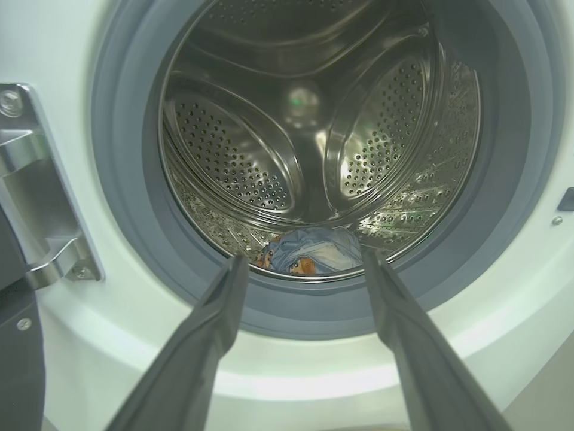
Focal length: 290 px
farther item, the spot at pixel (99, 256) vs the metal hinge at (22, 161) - the spot at pixel (99, 256)
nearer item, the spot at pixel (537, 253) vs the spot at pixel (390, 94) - the spot at pixel (537, 253)
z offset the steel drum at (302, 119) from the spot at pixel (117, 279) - 0.265m
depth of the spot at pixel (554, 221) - 0.233m
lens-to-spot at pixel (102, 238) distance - 0.210m
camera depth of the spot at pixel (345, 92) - 0.476m
